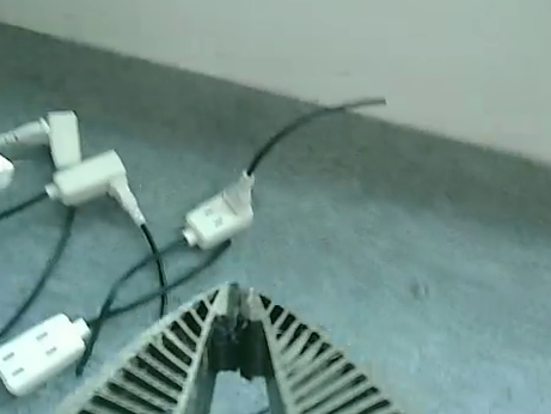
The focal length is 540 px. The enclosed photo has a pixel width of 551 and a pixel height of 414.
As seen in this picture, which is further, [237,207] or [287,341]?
[237,207]

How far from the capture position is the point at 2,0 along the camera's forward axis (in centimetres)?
49.5

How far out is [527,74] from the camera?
19.25 inches

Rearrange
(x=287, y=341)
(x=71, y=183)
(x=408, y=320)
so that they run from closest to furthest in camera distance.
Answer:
(x=287, y=341), (x=71, y=183), (x=408, y=320)

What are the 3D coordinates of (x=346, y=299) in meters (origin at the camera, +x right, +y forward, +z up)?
(0.056, 0.430, -0.074)

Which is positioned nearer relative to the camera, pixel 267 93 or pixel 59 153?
pixel 59 153

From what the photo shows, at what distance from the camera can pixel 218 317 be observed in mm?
114

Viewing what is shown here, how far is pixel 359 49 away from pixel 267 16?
90 millimetres

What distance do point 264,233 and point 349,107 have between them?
0.181m

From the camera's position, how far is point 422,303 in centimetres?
44.3

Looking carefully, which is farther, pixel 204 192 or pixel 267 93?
pixel 267 93

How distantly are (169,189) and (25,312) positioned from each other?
140 mm

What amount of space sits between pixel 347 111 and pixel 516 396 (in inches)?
11.54

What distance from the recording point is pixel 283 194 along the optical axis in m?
0.470

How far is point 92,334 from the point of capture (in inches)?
14.64

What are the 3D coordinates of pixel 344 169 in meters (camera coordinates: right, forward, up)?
(0.065, 0.500, 0.035)

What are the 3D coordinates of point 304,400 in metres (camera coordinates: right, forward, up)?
(0.005, 0.089, -0.032)

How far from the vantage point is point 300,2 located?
460 millimetres

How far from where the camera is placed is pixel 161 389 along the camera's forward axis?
0.308 feet

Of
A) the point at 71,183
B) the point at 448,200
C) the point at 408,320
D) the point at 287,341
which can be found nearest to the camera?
the point at 287,341

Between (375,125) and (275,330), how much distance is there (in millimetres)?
456

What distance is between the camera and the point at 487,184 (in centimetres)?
53.0

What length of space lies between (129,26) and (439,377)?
0.406m
